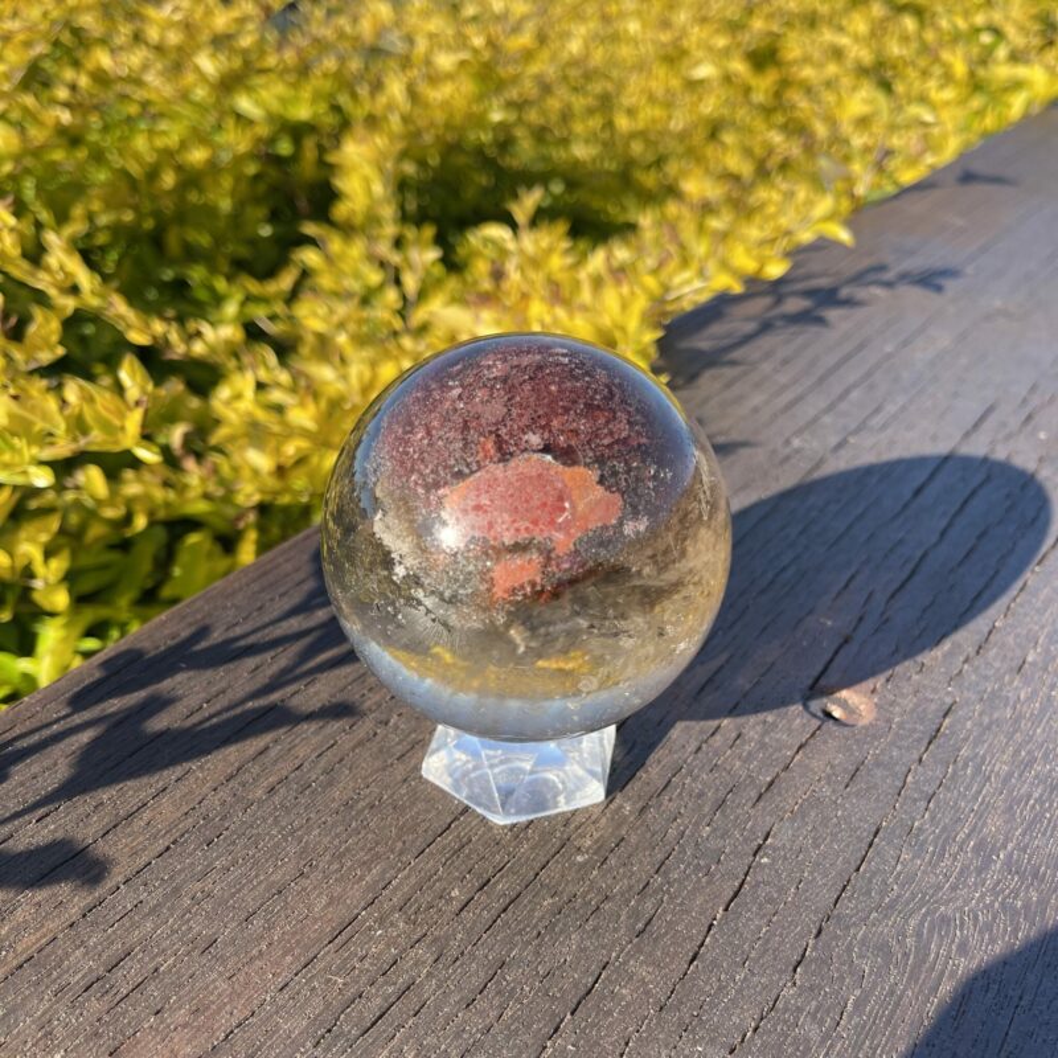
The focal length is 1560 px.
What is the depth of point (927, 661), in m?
0.322
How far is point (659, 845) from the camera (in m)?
0.283
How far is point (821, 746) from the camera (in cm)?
30.2
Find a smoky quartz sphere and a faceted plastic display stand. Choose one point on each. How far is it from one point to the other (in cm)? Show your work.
Smoky quartz sphere: pixel (524, 537), depth ≈ 24.5 cm
Faceted plastic display stand: pixel (520, 773), depth ≈ 29.3 cm
Offset in the image plane ≈ 4.5 cm
Depth offset = 29.3 - 24.5 = 4.8 cm
Straight-line distance = sqrt(offset in the image plane^2 + depth offset^2) = sqrt(4.5^2 + 4.8^2) = 6.6 cm
